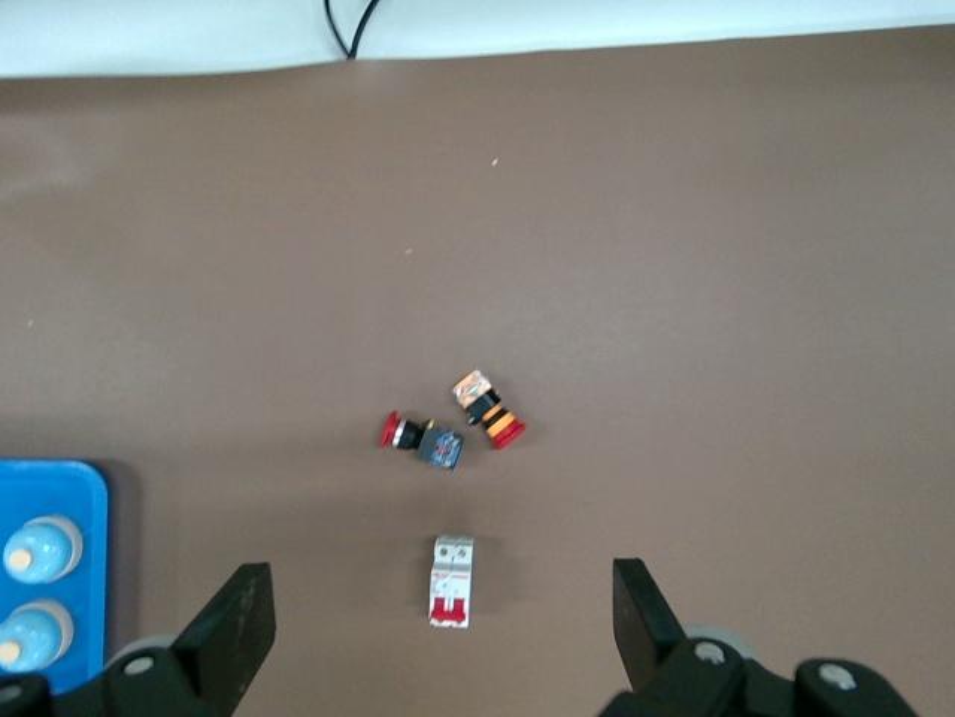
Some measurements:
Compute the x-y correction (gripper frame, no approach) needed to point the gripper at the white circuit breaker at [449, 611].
1.4 cm to the left and 20.5 cm down
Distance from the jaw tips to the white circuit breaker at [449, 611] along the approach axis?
33.2 cm
